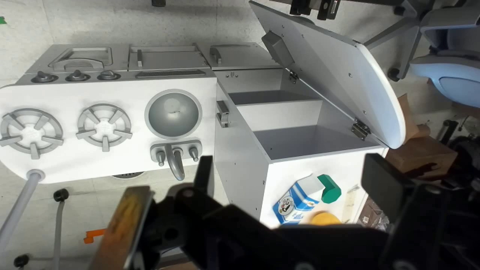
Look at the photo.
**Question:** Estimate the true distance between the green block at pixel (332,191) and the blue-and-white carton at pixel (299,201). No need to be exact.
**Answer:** 7 cm.

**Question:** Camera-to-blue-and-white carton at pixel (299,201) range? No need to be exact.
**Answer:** 50 cm.

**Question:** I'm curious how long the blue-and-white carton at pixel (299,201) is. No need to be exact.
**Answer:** 11 cm.

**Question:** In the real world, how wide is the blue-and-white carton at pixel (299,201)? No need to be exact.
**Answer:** 5 cm.

